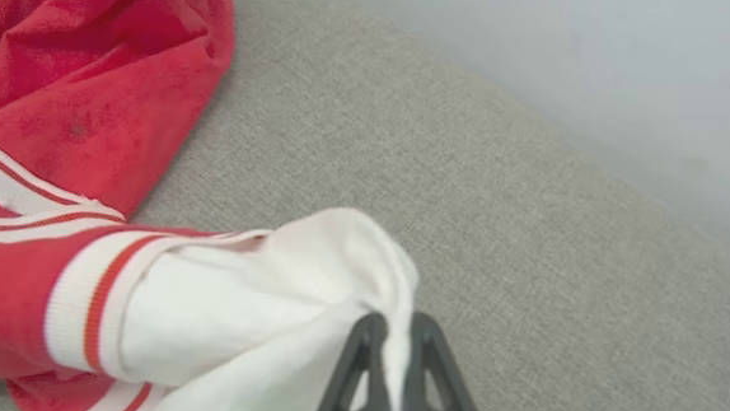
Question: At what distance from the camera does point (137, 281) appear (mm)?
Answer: 141

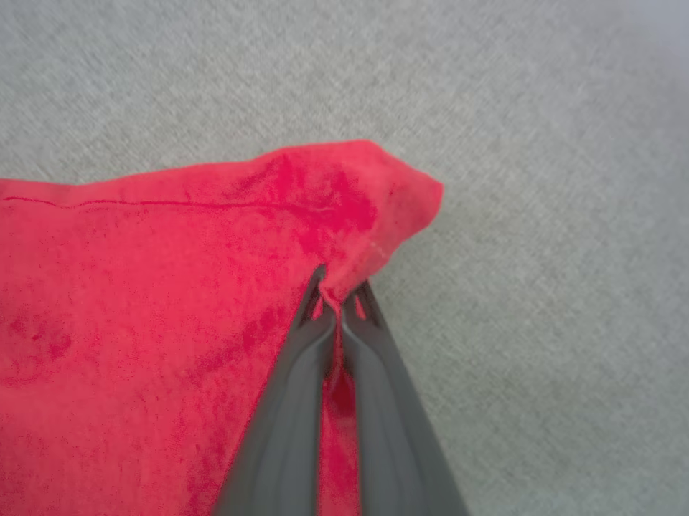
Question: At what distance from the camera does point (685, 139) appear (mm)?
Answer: 165

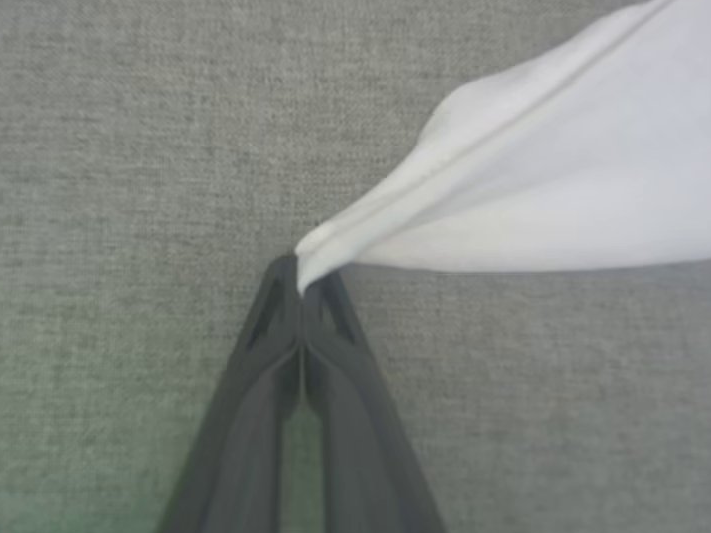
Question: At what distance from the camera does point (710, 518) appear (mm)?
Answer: 111

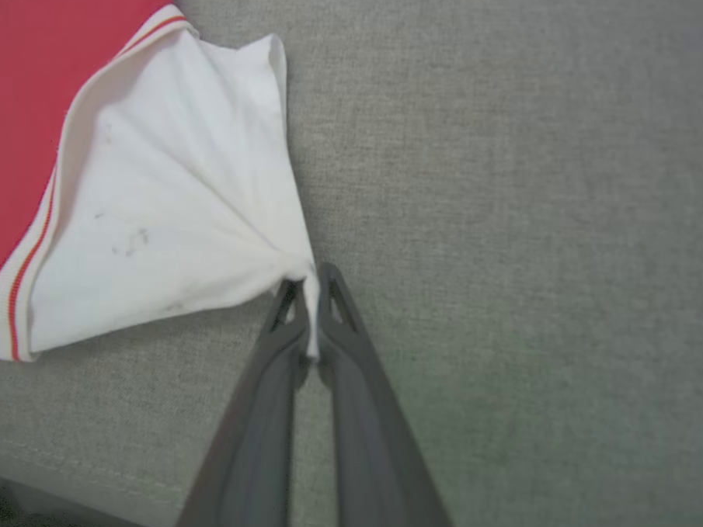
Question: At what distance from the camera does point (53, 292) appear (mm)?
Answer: 128

